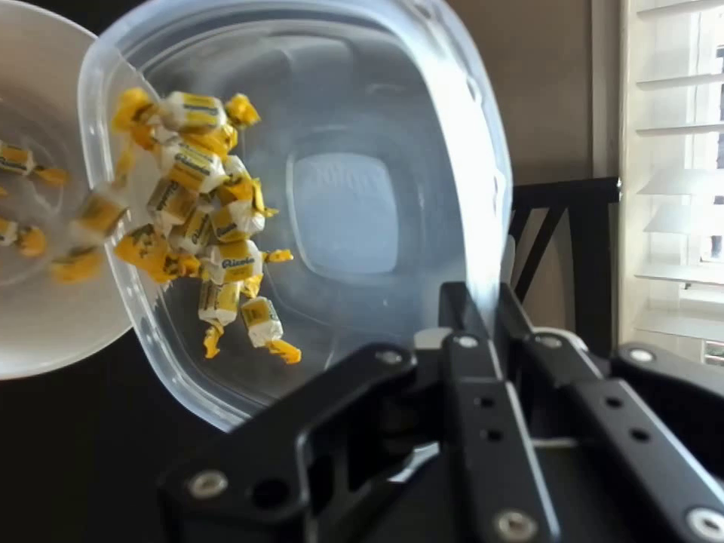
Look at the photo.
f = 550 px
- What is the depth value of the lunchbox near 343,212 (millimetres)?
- Approximately 232 millimetres.
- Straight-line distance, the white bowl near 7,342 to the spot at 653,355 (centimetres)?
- Best guess: 30.3 centimetres.
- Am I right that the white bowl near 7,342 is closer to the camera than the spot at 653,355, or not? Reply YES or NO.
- NO.
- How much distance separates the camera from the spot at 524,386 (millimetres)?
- I'd estimate 130 millimetres.
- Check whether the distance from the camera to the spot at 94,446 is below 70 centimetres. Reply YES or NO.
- YES.
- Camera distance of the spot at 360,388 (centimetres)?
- I'd estimate 10.9 centimetres.
